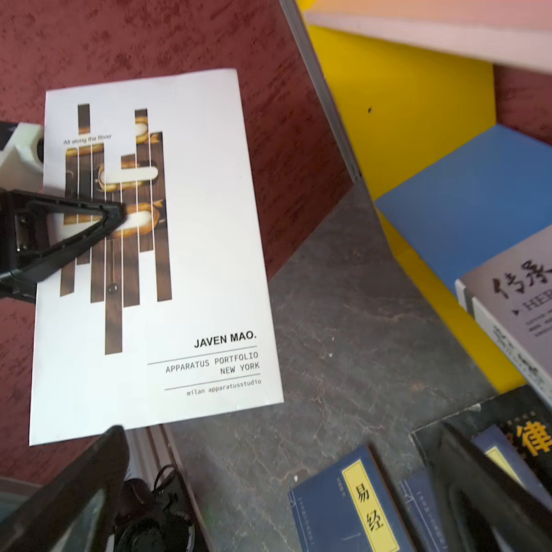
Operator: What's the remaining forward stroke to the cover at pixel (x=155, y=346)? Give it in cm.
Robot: 11.1 cm
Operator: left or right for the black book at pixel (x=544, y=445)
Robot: right
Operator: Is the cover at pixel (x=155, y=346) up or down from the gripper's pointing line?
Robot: down
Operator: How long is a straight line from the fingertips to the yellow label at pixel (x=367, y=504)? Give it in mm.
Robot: 381 mm
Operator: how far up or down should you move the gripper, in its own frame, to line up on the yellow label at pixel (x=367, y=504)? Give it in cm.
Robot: 32.7 cm down
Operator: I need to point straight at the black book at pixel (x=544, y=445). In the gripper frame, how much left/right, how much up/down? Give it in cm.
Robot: 28.0 cm right, then 20.8 cm down
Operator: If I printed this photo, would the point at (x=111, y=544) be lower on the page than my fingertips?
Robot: yes
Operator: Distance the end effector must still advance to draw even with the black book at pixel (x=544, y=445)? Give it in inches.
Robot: 5.7 in
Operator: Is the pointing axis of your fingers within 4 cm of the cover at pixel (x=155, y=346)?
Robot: no
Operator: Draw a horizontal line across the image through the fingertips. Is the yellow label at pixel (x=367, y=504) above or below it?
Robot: below
